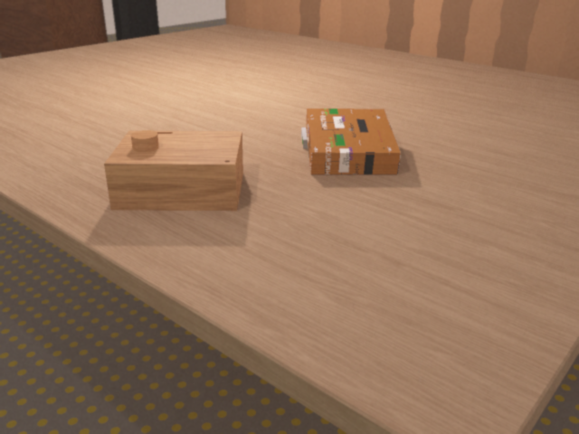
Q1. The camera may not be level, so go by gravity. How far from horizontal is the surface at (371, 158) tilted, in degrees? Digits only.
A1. 82

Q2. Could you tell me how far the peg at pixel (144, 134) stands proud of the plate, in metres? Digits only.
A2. 0.017

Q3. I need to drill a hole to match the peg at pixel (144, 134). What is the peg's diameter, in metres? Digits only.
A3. 0.032

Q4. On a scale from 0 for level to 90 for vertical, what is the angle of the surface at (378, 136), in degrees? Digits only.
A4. 8

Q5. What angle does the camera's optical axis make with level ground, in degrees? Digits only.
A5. 27

